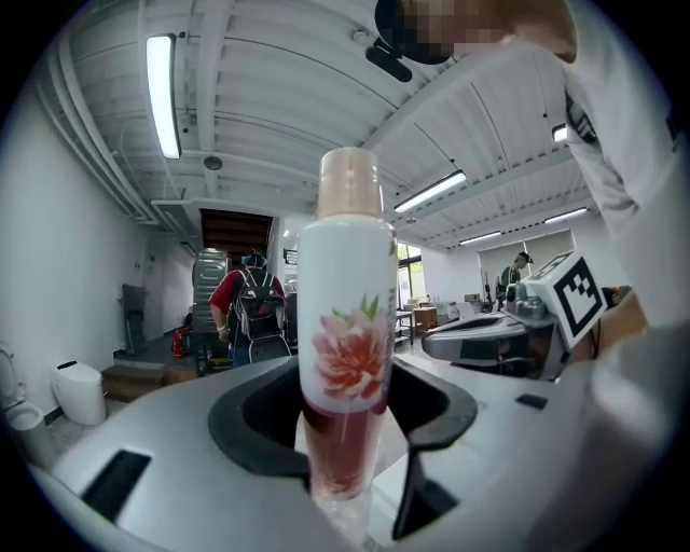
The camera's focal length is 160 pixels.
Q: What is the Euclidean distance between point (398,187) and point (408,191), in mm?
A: Estimated: 239 mm.
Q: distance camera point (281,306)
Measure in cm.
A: Somewhere near 134.4 cm.
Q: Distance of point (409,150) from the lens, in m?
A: The camera is 1.720 m from point (409,150).
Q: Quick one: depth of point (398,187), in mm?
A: 2517 mm from the camera.
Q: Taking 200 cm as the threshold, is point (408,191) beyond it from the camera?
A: yes
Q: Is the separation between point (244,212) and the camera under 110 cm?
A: no
